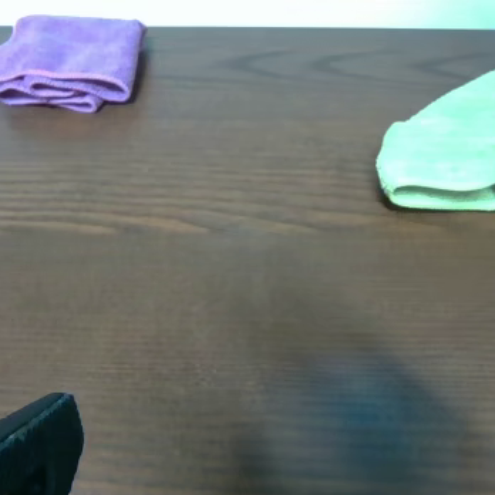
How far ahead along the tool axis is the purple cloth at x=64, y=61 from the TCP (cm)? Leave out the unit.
37.1
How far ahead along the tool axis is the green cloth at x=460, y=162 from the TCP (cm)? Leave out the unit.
23.7
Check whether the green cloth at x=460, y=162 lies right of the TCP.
Yes
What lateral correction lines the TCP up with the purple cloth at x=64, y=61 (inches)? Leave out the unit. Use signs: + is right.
-7.8
